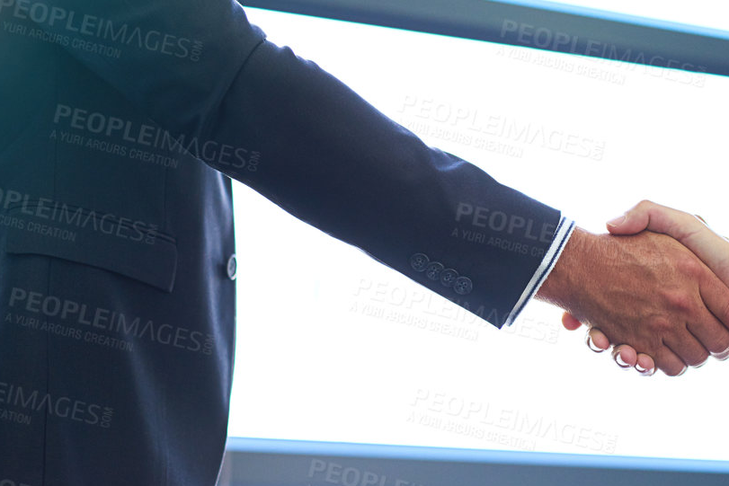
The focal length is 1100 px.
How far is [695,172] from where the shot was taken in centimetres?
221

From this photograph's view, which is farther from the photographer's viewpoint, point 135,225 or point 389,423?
point 389,423

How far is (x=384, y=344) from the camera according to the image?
1.95 m

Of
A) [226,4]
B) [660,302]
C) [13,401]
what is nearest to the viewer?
[13,401]

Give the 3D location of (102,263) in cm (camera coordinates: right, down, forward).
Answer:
(-25, 2, 107)

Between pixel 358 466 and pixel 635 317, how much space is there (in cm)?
59

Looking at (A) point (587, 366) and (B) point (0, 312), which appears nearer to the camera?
(B) point (0, 312)

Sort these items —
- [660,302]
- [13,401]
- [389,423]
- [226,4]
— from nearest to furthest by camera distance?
[13,401] < [226,4] < [660,302] < [389,423]

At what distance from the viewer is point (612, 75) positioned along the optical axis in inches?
84.2

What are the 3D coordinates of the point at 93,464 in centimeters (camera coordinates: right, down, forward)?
(-25, 21, 103)

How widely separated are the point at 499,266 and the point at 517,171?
2.66 feet

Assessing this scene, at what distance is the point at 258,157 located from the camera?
119 centimetres

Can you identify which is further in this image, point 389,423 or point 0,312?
point 389,423

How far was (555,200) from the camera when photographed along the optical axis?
82.0 inches

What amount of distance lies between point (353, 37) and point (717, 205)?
823mm

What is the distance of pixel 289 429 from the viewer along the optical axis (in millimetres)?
1875

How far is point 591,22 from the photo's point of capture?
2.10 meters

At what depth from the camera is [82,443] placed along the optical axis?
1.04 meters

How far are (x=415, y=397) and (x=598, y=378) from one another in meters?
0.36

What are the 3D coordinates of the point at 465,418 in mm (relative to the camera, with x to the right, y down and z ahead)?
(181, 315, 1954)

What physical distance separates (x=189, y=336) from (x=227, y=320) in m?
0.08

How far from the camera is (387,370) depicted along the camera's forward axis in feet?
6.39

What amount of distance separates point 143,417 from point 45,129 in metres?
0.30
